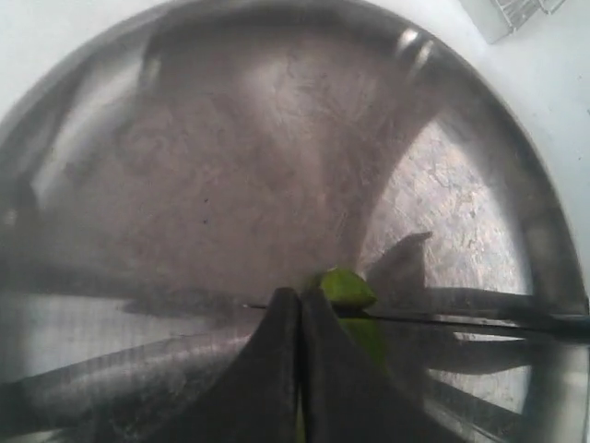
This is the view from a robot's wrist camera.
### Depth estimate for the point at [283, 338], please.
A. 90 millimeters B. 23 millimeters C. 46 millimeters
A. 90 millimeters

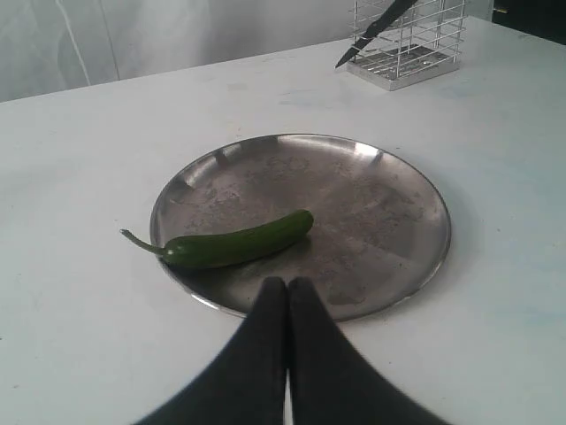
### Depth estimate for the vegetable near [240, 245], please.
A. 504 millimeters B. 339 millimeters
B. 339 millimeters

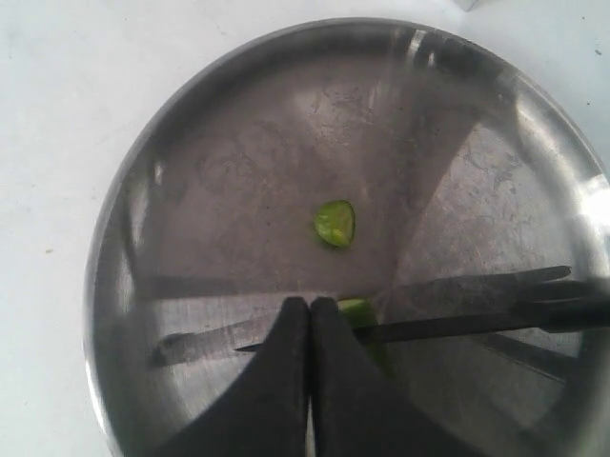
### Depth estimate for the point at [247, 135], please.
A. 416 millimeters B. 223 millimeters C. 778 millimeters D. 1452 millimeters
B. 223 millimeters

